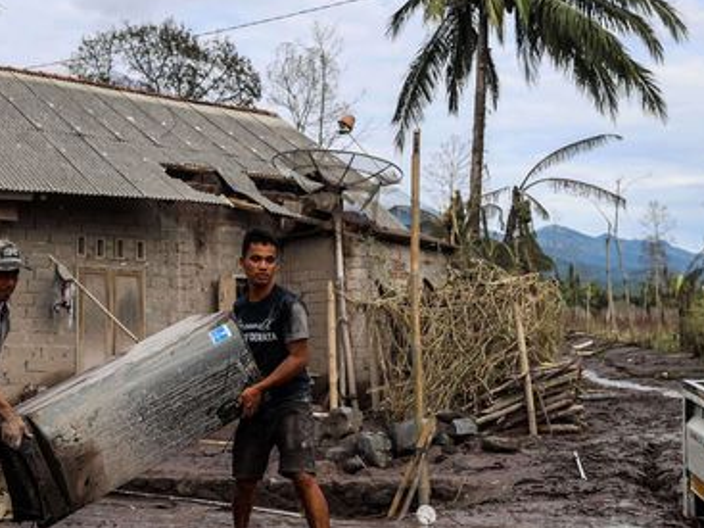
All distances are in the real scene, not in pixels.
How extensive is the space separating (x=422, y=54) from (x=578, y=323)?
9563mm

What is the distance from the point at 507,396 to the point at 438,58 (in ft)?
38.7

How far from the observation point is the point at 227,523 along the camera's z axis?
873 cm

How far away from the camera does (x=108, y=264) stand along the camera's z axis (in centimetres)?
1627

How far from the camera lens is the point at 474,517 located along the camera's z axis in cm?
933

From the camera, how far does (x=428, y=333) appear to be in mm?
13099

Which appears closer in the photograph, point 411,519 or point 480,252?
point 411,519

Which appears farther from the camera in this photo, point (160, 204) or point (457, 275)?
point (160, 204)

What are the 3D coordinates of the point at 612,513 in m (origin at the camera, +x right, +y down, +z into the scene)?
(2.03, 1.95, 9.34)

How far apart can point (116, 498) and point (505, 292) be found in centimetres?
514

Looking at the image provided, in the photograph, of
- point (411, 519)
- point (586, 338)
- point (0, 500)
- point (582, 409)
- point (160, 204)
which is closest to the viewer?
point (0, 500)

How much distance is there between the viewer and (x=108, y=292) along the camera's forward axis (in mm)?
16211

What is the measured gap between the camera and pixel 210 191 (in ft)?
57.7

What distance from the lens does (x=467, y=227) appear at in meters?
17.7

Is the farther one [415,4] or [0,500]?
[415,4]

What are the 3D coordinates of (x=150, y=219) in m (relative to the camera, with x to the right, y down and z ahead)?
(-2.96, -0.65, 16.77)

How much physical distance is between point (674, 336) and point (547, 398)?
969 centimetres

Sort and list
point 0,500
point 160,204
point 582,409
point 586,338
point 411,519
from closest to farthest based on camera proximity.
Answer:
point 0,500
point 411,519
point 582,409
point 160,204
point 586,338

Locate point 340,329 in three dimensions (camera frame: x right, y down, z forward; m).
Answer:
(-0.16, 0.85, 15.15)

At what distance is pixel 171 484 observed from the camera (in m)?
11.0

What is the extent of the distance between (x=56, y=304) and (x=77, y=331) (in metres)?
0.55

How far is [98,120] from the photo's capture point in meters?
18.5

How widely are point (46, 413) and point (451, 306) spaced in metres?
8.18
